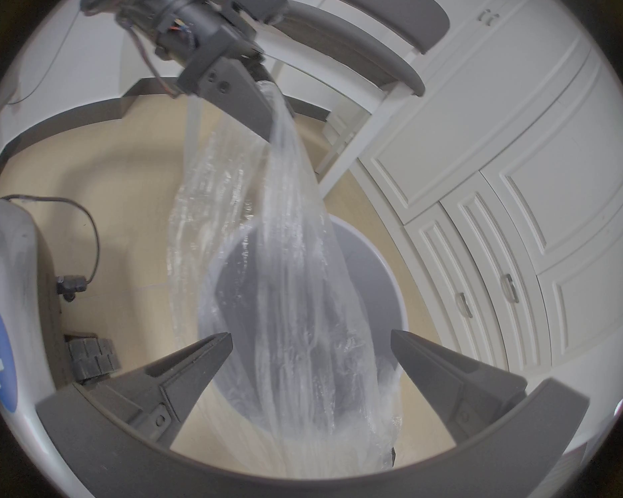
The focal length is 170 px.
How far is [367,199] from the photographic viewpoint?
0.815 metres

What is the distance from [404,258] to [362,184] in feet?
1.352

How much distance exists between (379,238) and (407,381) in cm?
53.8

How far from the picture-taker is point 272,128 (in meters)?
0.098

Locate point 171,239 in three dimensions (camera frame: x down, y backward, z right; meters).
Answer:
(-0.021, -0.313, -0.305)

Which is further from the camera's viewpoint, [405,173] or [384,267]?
[405,173]

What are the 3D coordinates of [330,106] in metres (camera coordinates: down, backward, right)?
(-1.018, -1.024, 0.137)

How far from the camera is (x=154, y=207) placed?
317 millimetres

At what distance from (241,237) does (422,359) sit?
0.153m

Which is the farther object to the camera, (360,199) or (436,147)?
(360,199)

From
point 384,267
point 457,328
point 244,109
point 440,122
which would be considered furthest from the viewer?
point 457,328

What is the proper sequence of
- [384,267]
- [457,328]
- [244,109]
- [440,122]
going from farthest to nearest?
[457,328] → [440,122] → [384,267] → [244,109]

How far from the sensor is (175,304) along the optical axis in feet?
0.873

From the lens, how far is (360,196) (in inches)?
31.04

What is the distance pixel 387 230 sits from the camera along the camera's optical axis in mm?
766

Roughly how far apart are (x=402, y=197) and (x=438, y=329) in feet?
1.925

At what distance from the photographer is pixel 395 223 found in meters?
0.722

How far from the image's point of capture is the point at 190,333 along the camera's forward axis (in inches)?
10.15

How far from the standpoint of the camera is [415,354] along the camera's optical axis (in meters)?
0.067

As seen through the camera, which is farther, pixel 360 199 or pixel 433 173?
pixel 360 199

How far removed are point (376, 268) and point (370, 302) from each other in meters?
0.052

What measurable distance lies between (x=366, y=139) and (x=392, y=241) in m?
0.581

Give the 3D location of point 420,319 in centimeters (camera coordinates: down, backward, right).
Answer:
(28.0, -59.1, 43.3)
